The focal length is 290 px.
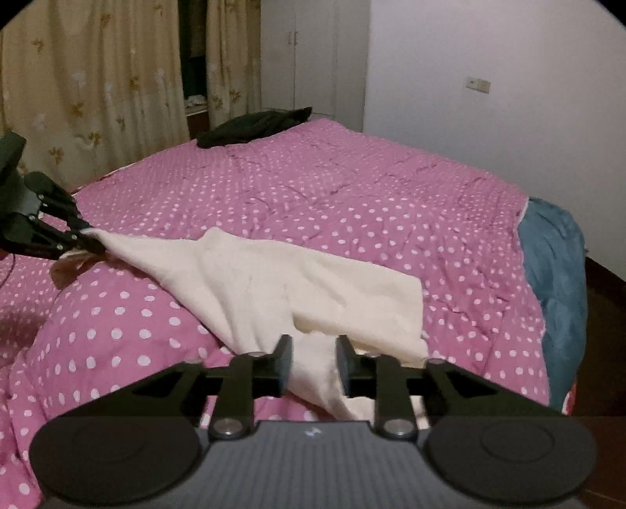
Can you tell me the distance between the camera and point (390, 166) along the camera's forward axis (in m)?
0.900

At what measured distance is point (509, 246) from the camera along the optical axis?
0.600 metres

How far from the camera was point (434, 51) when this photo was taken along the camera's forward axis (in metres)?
1.451

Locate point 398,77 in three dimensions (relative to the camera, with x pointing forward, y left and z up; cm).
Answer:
(173.4, -62.3, 142.4)

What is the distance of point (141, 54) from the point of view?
1.257m

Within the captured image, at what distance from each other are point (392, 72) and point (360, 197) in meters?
1.912

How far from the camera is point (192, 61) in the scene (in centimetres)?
191.3

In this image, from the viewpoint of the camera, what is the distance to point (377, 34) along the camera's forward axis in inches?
62.85

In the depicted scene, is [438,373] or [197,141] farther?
[197,141]

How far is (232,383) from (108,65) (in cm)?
210.4

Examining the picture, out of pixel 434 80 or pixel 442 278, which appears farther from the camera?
pixel 434 80

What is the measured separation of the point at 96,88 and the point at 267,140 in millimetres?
1350

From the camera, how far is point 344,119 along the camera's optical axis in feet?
6.382

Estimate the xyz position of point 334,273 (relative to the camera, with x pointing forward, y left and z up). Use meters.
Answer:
(0.302, -0.022, -0.002)

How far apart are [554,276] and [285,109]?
6.990 feet

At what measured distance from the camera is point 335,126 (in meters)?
1.237

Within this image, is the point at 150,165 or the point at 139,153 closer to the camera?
the point at 150,165

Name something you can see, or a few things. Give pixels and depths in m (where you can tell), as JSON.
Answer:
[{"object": "cream garment", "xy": [250, 282]}, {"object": "blue blanket", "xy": [556, 282], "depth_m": 0.525}, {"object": "pink polka-dot duvet", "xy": [352, 188]}, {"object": "black garment", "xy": [254, 127], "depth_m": 1.192}, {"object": "white wardrobe", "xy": [313, 59], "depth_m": 1.647}]
